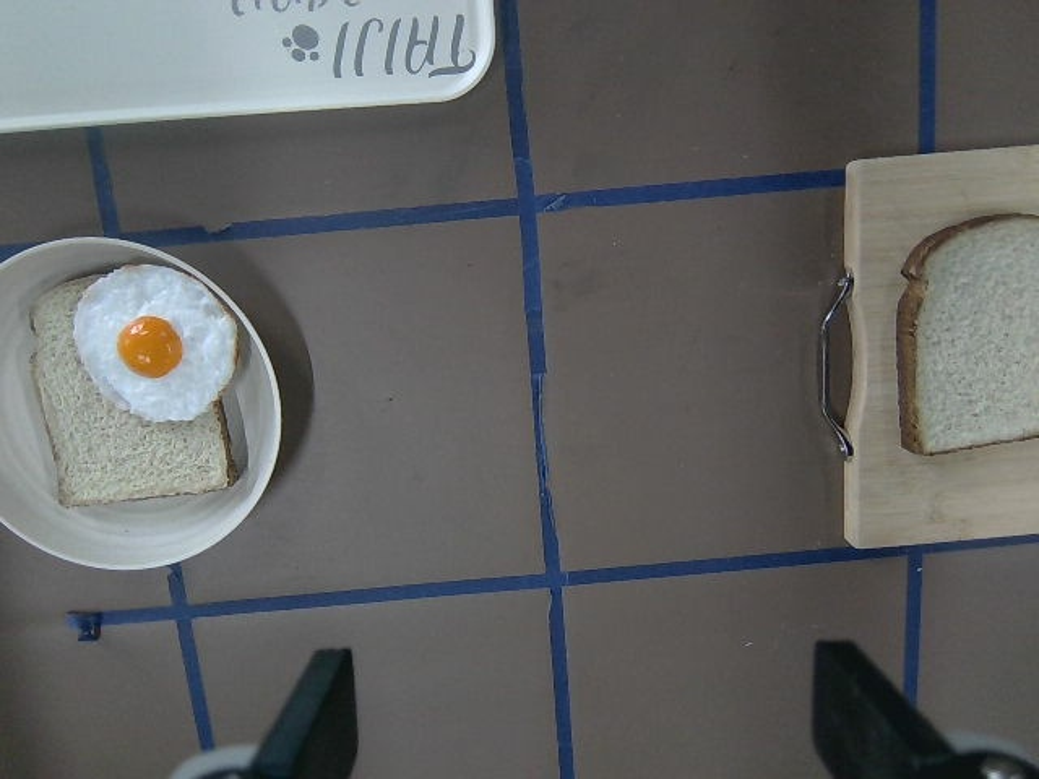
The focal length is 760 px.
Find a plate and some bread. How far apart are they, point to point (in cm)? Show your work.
Plate: at (156, 531), depth ~ 46.9 cm
Bread: at (968, 307), depth ~ 43.6 cm
Offset in the image plane ~ 50.4 cm
Depth offset = 46.9 - 43.6 = 3.3 cm
Total distance = sqrt(offset in the image plane**2 + depth offset**2) = sqrt(50.4**2 + 3.3**2) = 50.5 cm
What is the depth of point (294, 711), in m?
0.121
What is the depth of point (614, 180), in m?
0.444
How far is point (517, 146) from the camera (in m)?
0.439
